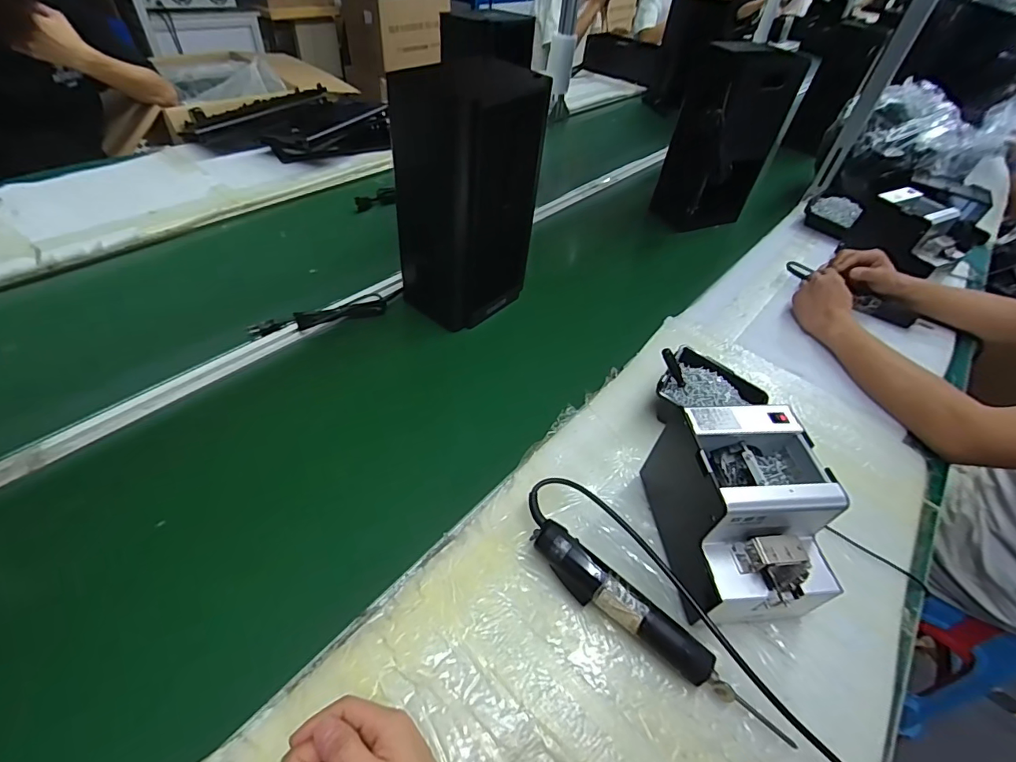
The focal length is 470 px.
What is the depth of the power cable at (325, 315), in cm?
77.6
